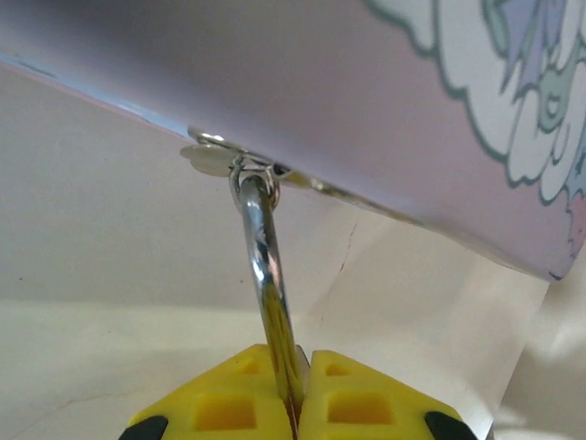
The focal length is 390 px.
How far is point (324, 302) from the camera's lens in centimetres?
15.9

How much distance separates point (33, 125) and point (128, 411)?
0.08 metres

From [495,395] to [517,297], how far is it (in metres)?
0.15

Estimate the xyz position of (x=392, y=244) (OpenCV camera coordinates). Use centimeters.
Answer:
(4.7, 1.1, 18.3)

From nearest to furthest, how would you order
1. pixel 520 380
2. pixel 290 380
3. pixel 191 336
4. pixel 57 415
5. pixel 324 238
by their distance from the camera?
1. pixel 290 380
2. pixel 57 415
3. pixel 191 336
4. pixel 324 238
5. pixel 520 380

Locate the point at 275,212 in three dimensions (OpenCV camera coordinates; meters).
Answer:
(-0.006, -0.002, 0.125)

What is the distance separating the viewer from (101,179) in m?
0.09

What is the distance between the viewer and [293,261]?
0.14 metres

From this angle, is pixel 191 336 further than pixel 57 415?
Yes

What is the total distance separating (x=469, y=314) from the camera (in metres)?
0.30

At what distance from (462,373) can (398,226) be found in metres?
0.22

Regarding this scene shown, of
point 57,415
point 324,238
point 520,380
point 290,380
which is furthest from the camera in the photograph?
point 520,380

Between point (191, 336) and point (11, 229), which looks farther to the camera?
point (191, 336)

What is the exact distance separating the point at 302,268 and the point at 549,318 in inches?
21.66

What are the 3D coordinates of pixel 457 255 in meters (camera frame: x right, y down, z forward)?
(0.102, 0.022, 0.243)

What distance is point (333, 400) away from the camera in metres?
0.07

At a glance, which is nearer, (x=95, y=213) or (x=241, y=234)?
(x=95, y=213)

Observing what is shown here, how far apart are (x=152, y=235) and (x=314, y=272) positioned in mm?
69

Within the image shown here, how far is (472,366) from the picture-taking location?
0.35 metres

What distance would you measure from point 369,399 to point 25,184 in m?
0.08

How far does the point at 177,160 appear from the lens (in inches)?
3.82

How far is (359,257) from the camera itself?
0.549 feet

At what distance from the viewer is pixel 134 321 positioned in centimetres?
10.2
